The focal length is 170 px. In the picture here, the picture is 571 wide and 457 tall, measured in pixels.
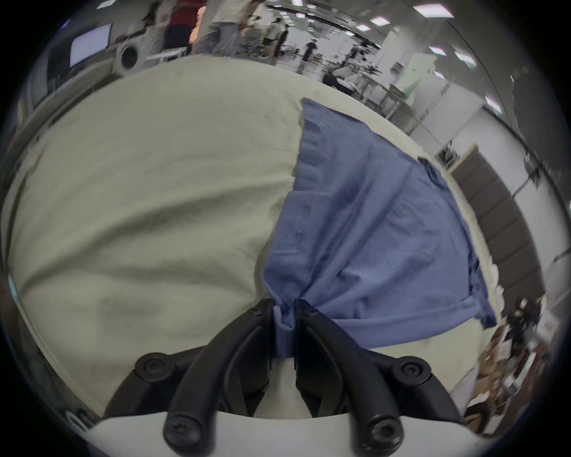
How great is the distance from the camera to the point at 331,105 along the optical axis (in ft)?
1.222

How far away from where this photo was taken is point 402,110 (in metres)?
2.628

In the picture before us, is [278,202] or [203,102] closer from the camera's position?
[278,202]

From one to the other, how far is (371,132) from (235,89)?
0.320 meters

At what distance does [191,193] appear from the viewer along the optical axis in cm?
11.2

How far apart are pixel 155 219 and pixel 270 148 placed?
136mm

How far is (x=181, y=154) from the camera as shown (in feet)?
0.429

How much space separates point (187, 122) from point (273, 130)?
4.35 inches

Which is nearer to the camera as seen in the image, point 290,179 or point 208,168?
point 208,168

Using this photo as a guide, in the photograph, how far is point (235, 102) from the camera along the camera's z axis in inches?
8.48

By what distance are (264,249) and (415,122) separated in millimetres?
4014

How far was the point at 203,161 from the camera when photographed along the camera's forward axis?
0.134 m

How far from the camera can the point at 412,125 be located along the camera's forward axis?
7.664ft

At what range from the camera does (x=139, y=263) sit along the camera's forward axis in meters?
0.078

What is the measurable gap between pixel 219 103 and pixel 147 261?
245 millimetres

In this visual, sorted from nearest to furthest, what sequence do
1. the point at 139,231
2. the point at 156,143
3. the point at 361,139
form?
the point at 139,231 → the point at 156,143 → the point at 361,139

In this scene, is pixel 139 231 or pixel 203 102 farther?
pixel 203 102

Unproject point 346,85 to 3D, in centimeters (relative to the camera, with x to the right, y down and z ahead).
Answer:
(127.3, -300.7, 254.2)

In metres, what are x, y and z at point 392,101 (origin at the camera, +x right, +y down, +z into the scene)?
(2.448, -2.919, 2.600)

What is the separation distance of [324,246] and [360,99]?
4.592m

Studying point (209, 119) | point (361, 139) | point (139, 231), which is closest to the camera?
point (139, 231)

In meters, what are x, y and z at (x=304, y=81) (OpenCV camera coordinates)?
(0.074, -0.567, 0.484)

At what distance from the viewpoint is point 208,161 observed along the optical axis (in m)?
0.135
